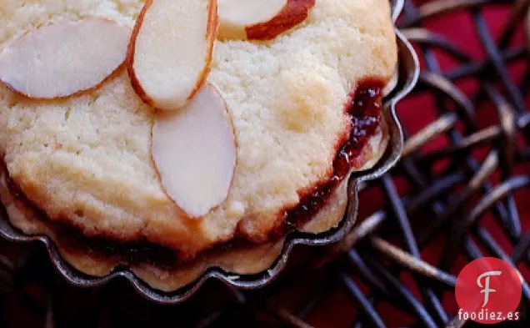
Lengthwise, the sliced almond at pixel column 195, row 153 comes in at around 19 mm.
A grasp on the sliced almond at pixel column 195, row 153 requires a jaw opening of about 12 mm.
The sliced almond at pixel column 195, row 153 lies at roughly 150 mm from the camera.
